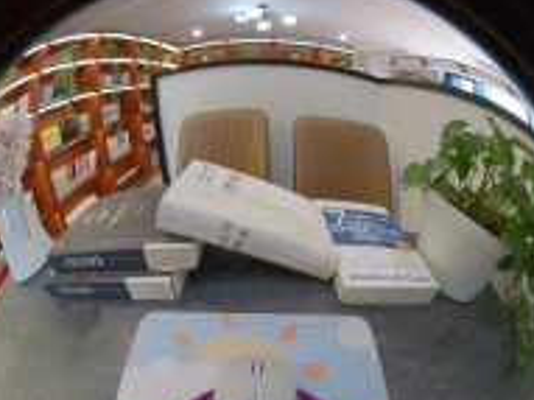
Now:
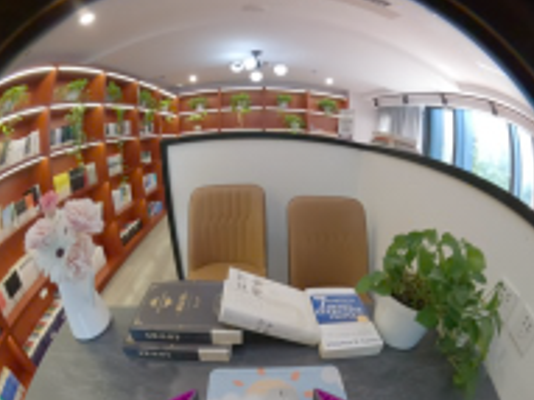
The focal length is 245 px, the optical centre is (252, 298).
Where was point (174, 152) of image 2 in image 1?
[165, 84]
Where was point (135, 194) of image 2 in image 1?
[133, 141]
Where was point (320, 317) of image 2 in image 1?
[337, 234]
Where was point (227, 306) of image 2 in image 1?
[169, 199]
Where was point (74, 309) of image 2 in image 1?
[11, 243]
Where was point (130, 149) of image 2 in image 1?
[127, 99]
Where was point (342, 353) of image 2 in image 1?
[375, 296]
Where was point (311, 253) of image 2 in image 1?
[323, 180]
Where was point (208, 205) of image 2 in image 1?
[200, 132]
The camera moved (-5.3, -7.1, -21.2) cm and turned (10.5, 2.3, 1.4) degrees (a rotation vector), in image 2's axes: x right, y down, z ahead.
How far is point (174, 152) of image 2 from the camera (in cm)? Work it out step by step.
Match in image 1: (165, 84)
Lens distortion: too large to triangulate
Estimated depth ≈ 115.1 cm
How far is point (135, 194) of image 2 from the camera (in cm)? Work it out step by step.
Match in image 1: (133, 141)
Lens distortion: too large to triangulate
Estimated depth ≈ 273.4 cm
